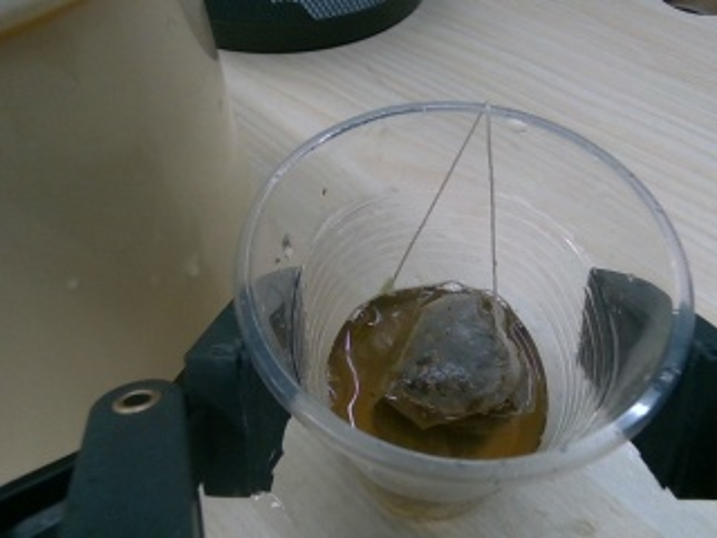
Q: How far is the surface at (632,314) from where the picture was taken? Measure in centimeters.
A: 8.4 centimeters.
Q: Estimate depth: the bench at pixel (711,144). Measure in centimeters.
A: 22.9 centimeters.
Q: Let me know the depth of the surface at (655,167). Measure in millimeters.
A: 220 millimeters.
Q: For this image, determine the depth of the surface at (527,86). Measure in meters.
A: 0.261 meters.
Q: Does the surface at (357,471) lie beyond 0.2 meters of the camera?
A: No.
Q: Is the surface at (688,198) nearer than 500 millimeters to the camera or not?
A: Yes.
